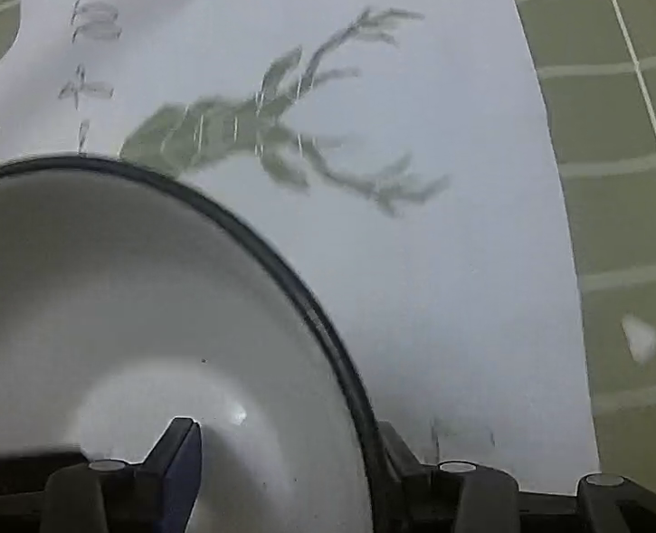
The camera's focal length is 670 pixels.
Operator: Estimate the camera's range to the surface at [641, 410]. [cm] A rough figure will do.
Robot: 24 cm
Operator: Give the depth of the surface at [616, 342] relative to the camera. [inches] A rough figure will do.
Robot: 10 in
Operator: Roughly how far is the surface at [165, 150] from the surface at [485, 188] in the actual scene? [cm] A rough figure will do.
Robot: 16 cm
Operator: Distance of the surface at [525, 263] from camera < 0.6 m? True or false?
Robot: true
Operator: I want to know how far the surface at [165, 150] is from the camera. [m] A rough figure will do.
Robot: 0.33 m
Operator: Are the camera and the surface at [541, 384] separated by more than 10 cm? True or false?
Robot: true
